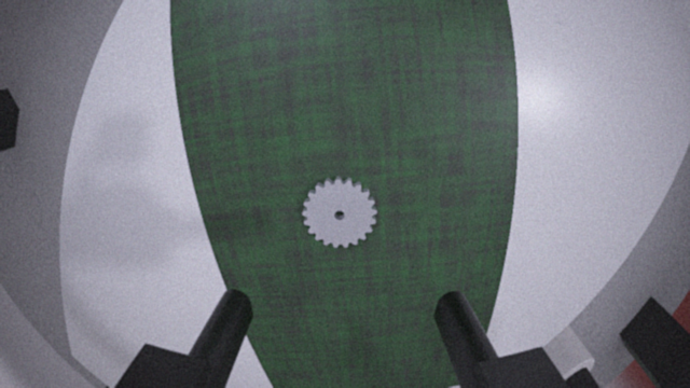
**Question:** Depth of the gear at pixel (343, 202) from the viewer, in centimetres?
**Answer:** About 18.2 cm.

**Question:** Distance of the spot at pixel (382, 175) from camera < 10 cm?
**Answer:** No.

**Question:** What is the distance between the gear at pixel (343, 202) and the spot at pixel (382, 175), measured point to point, in centimetres?
**Answer:** About 3.2 cm.

**Question:** Camera-to-spot at pixel (104, 299) range, in centimetres?
**Answer:** About 24.5 cm.

**Question:** I'd like to know how much farther the spot at pixel (90, 61) is than the spot at pixel (83, 138) from where the camera is. Use centimetres.
**Answer:** About 60.9 cm.

